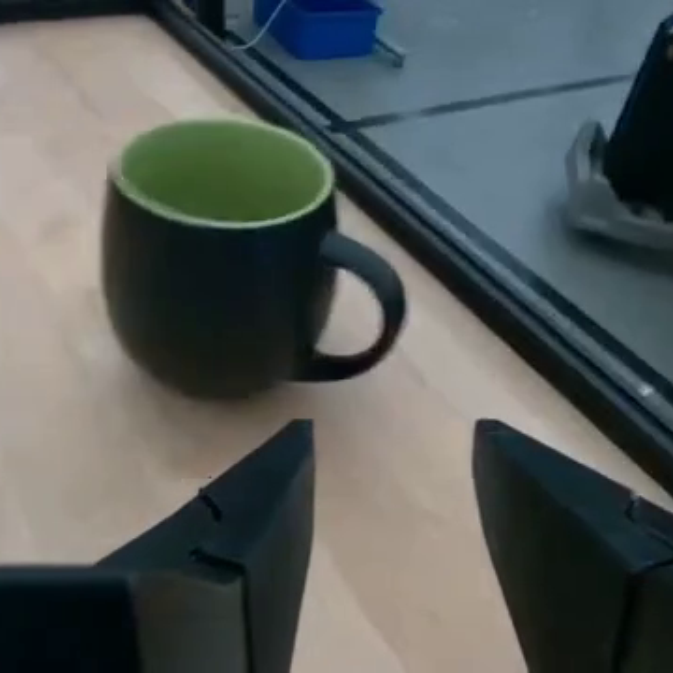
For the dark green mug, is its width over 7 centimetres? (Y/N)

Y

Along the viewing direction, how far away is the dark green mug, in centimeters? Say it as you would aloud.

twenty-two centimetres

